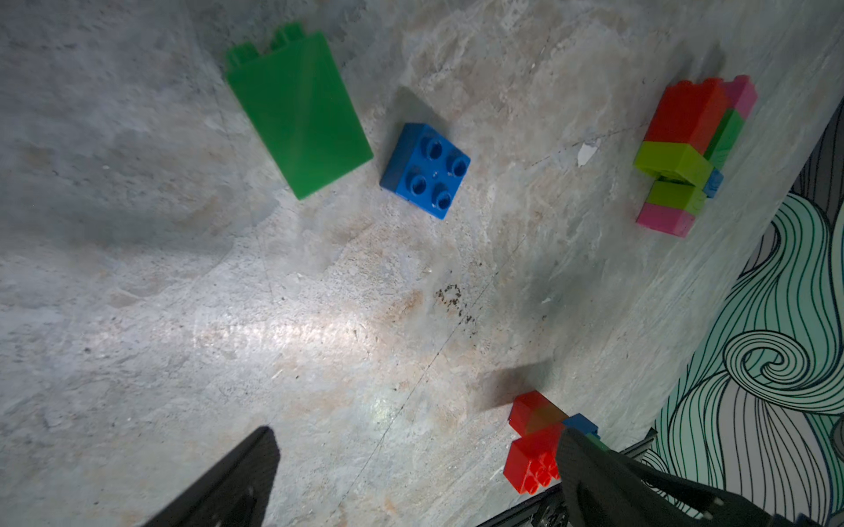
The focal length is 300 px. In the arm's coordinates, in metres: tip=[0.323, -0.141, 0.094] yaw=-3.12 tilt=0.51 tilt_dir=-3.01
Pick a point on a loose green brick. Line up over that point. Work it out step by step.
Loose green brick: pixel (300, 115)
Going straight down, the gripper lands at: (342, 308)
Gap right in the image ≈ -0.013 m
Gap up in the image ≈ 0.088 m
Image right, in the arm's axes = (cos(yaw), sin(yaw)) = (cos(-3.12), sin(-3.12)) = (-1.000, -0.022)
Image up, in the arm's axes = (-sin(yaw), cos(yaw)) = (0.022, -1.000)
Move = gap right · image right + gap up · image up = -0.013 · (-1.000, -0.022) + 0.088 · (0.022, -1.000) = (0.015, -0.088) m
Goal = tip + move = (0.323, -0.141) + (0.015, -0.088) = (0.338, -0.229) m
Distance to move = √(0.015² + (-0.088)²) = 0.089 m
Lined up to begin with (within 0.02 m)? 0.089 ≥ 0.02, so no
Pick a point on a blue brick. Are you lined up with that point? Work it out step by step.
Blue brick: pixel (425, 171)
Going straight down, the gripper lands at: (342, 308)
Gap right in the image ≈ 0.041 m
Gap up in the image ≈ 0.068 m
Image right, in the arm's axes = (cos(yaw), sin(yaw)) = (cos(-3.12), sin(-3.12)) = (-1.000, -0.022)
Image up, in the arm's axes = (-sin(yaw), cos(yaw)) = (0.022, -1.000)
Move = gap right · image right + gap up · image up = 0.041 · (-1.000, -0.022) + 0.068 · (0.022, -1.000) = (-0.040, -0.069) m
Goal = tip + move = (0.323, -0.141) + (-0.040, -0.069) = (0.283, -0.210) m
Distance to move = √((-0.040)² + (-0.069)²) = 0.080 m
Lined up (within 0.02 m)? 0.080 ≥ 0.02, so no
